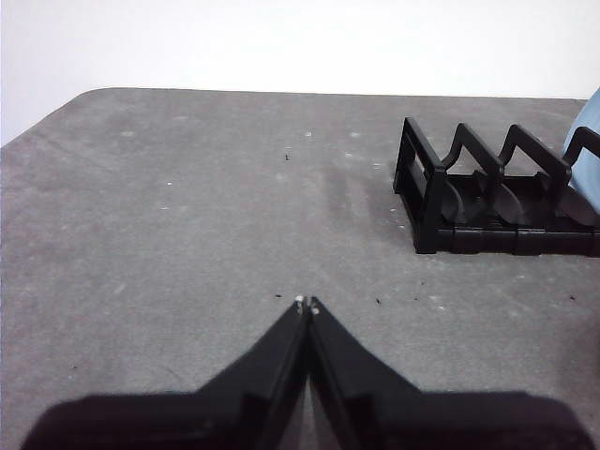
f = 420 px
sensor-to-rack at (492,192) distance:
336 mm
distance from pixel (335,216) to the rack at (492,192):
136 mm
pixel (299,92) camera depth:
739 mm
pixel (335,216) distance from viewpoint:
399 mm
